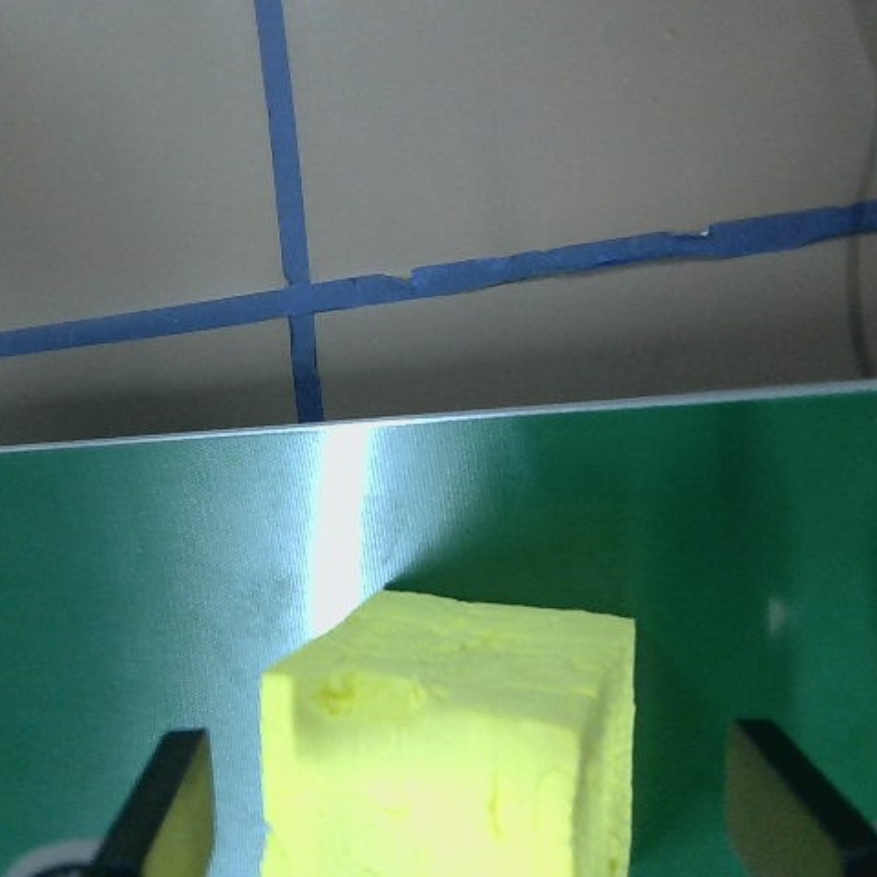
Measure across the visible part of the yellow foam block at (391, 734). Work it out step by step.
True size ≈ 7.5 cm
Opposite edges: (262, 734), (631, 734)
Size in the image = 631 - 262 = 369 px
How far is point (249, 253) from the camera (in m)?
0.293
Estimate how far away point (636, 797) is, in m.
0.189
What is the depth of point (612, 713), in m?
0.161
